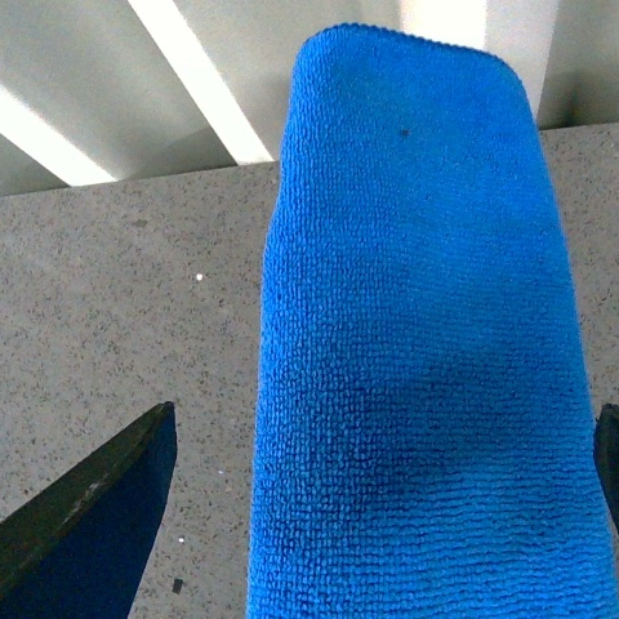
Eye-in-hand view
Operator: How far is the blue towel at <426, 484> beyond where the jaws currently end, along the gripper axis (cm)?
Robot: about 1.7 cm
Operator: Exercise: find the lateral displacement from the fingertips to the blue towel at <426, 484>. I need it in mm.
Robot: 16 mm to the right
